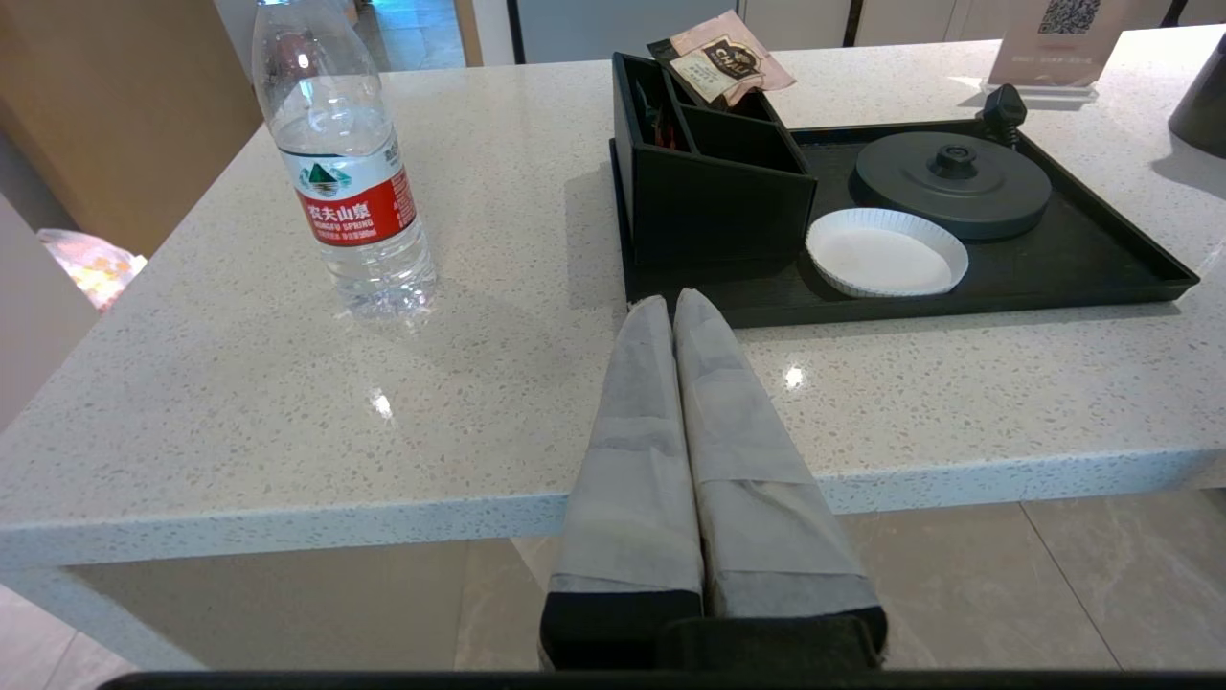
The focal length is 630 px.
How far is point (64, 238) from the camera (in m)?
1.728
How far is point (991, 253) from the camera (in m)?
0.440
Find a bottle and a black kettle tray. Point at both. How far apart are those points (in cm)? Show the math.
Bottle: at (312, 65), depth ≈ 30.6 cm
Black kettle tray: at (1083, 262), depth ≈ 42.8 cm
Gap across the image ≈ 47.8 cm
Depth gap = 42.8 - 30.6 = 12.2 cm
Straight-line distance = √(gap across the image² + depth gap²) = √(47.8² + 12.2²) = 49.3 cm
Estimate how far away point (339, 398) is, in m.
0.366
